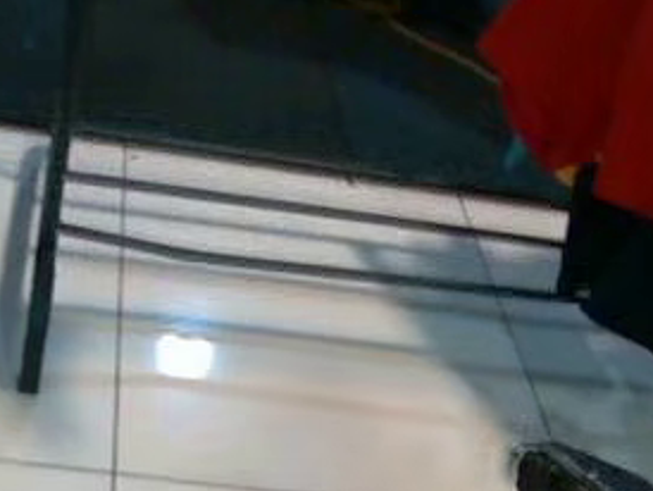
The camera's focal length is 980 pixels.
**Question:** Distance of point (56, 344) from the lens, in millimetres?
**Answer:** 1233 millimetres.

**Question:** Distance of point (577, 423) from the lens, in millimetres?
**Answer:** 1385 millimetres.

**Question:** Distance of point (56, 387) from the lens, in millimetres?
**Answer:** 1178 millimetres.

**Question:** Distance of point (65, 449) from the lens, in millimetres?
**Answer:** 1109 millimetres.

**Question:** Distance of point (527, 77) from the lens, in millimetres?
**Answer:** 1315 millimetres.

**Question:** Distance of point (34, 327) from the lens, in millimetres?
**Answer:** 1120 millimetres.

